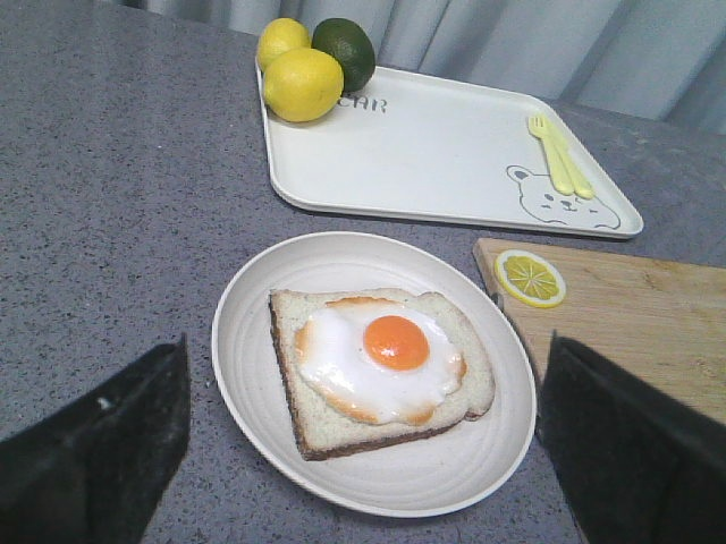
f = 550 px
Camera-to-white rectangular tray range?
Roughly 57.5 cm.
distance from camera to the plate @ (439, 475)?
Roughly 30.7 cm.
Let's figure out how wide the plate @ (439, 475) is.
Roughly 19.4 cm.
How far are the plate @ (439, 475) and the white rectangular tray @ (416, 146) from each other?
Roughly 35.3 cm.
